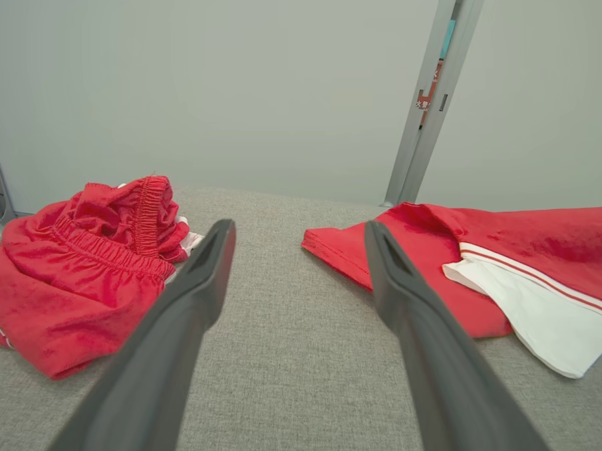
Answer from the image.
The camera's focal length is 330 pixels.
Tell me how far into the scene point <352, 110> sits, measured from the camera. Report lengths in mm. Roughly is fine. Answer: 678 mm
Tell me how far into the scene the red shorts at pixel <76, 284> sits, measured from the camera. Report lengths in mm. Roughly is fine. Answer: 212 mm
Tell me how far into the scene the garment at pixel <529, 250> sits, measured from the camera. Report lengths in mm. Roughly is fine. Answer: 351 mm
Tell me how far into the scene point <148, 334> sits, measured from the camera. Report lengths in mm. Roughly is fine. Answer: 65 mm
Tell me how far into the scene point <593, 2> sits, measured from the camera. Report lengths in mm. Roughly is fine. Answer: 574 mm
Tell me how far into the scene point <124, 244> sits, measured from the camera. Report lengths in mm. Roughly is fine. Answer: 253 mm
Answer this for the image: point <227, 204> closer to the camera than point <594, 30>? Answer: yep
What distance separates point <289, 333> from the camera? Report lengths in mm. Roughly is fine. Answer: 246 mm
